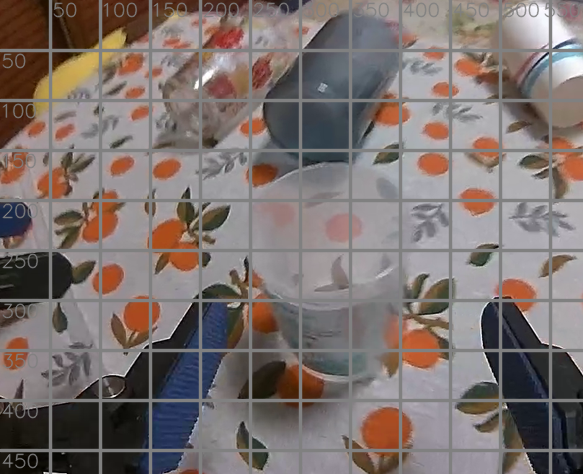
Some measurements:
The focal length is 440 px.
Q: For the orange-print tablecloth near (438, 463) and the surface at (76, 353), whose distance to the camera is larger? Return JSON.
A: {"answer": "surface at (76, 353)"}
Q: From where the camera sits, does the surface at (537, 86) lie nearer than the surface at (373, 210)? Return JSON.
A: {"answer": false}
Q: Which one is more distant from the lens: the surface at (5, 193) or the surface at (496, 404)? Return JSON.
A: {"answer": "surface at (5, 193)"}
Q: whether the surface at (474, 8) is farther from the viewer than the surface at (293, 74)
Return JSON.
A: {"answer": true}
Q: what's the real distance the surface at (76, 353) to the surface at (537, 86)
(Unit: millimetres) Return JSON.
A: {"answer_mm": 335}
